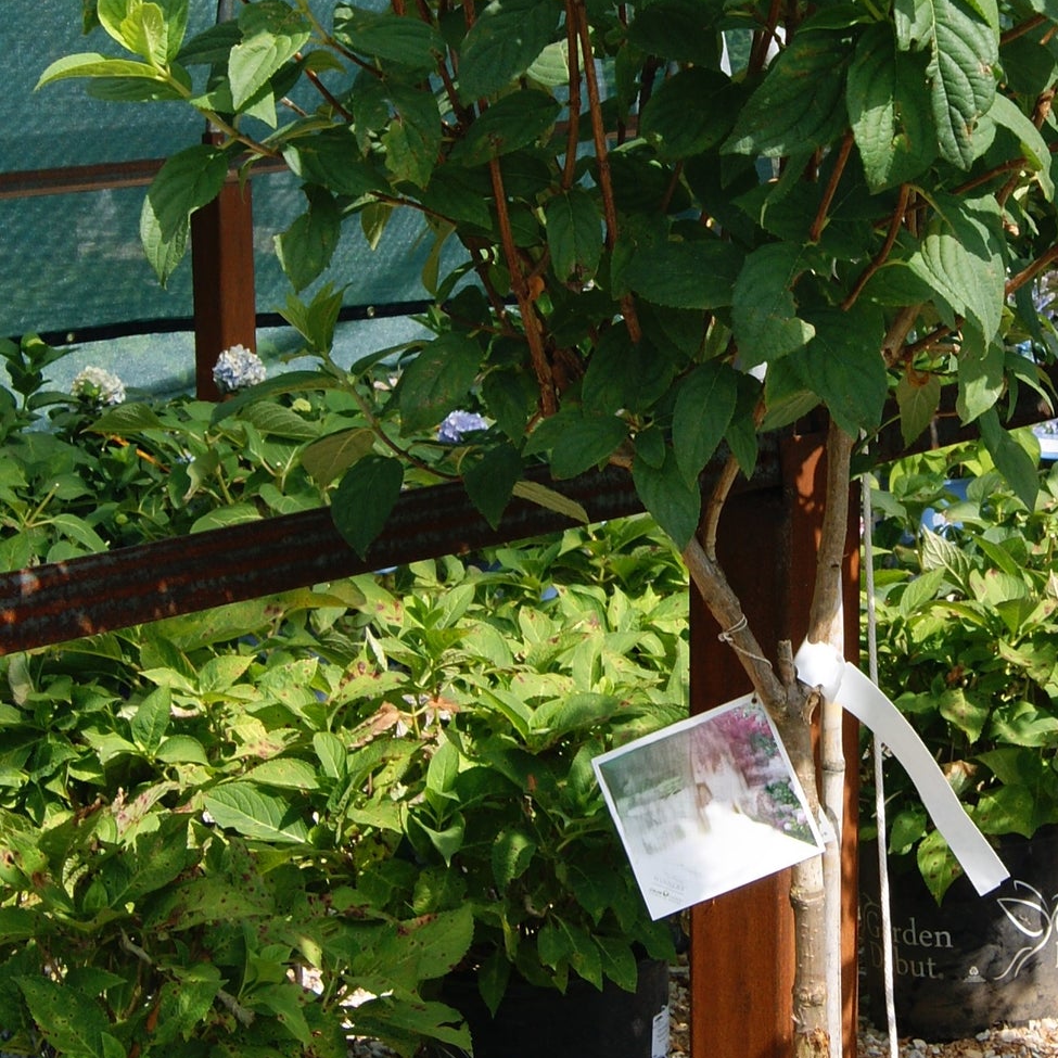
is the plant tag seen at (905,753) thinner than 0.1 ft across
Write 1 for yes and 0 for no.
Answer:
1
